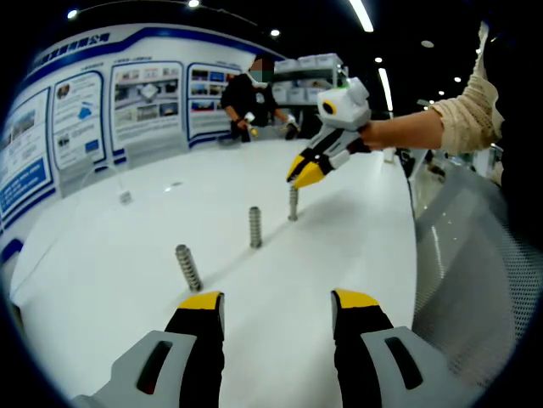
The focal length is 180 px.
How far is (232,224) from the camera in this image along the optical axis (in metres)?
0.294

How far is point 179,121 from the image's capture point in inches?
72.33

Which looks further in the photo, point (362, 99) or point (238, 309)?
point (362, 99)

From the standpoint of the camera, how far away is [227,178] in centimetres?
52.0

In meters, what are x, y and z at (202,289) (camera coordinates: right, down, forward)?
(-0.080, 0.089, 0.173)

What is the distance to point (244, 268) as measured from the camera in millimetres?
207

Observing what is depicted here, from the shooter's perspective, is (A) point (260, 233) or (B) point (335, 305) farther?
(A) point (260, 233)

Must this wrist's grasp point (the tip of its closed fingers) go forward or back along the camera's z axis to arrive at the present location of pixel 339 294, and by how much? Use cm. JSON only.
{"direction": "back", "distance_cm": 2.1}

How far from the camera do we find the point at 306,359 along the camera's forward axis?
108 millimetres

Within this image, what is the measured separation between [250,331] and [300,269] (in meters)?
0.097

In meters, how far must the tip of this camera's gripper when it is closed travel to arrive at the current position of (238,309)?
0.068

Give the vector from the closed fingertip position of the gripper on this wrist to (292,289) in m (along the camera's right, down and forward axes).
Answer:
(0.015, 0.028, 0.064)

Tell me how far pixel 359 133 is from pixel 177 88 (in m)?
2.346

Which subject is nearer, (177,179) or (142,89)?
(177,179)

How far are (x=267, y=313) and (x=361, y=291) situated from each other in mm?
105

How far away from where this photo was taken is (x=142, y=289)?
0.514ft

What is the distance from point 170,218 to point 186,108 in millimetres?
2206

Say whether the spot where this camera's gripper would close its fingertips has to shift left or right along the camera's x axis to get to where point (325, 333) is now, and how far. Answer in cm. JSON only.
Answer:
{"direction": "right", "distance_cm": 4.2}

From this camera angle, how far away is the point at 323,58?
1.823 m

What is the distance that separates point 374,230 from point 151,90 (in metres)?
2.365

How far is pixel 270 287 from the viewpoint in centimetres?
18.2

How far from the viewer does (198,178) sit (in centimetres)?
52.9

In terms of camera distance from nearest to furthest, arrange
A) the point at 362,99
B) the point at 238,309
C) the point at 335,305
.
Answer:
the point at 335,305
the point at 238,309
the point at 362,99

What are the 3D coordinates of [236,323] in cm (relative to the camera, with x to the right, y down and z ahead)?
(-3.6, 10.7, 14.1)

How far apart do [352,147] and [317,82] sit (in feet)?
13.469

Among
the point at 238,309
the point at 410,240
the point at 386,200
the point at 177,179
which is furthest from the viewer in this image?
the point at 177,179

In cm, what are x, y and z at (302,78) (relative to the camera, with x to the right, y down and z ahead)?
(47.1, -221.0, 247.8)
